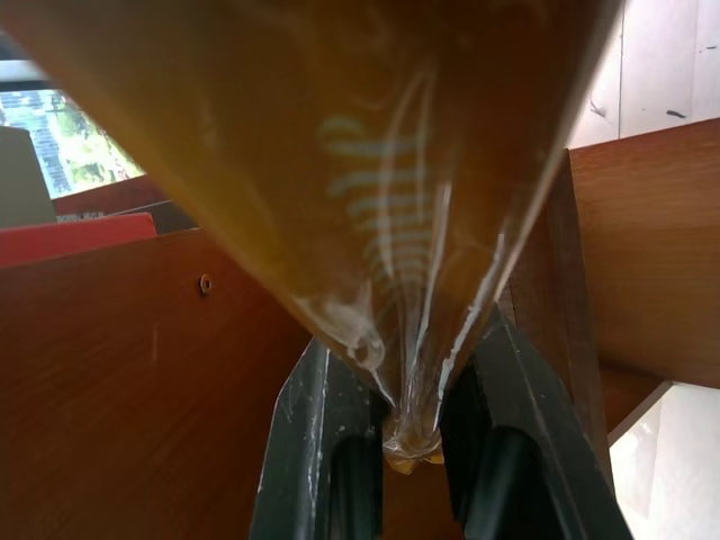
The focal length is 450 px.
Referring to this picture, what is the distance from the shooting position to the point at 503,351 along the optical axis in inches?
2.76

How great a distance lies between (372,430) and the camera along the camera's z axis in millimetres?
62

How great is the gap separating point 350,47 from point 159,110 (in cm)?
2.6

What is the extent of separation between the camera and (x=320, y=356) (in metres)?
0.07

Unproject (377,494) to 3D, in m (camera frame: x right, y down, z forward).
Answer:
(0.003, 0.033, 0.065)

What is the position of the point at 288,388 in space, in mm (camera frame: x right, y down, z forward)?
(-12, 19, 72)

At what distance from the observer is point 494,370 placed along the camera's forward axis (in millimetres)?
67

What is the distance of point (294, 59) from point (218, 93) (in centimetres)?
1.1

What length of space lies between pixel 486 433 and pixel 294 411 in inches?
1.10

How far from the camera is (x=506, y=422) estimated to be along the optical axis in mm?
60

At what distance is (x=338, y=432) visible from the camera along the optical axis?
6.1 centimetres

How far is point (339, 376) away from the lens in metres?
0.07

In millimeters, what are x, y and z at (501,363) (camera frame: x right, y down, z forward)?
(22, 14, 68)

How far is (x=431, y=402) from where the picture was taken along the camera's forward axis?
0.07 metres

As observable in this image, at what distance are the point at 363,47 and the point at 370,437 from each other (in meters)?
0.05

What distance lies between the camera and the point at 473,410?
0.214 ft
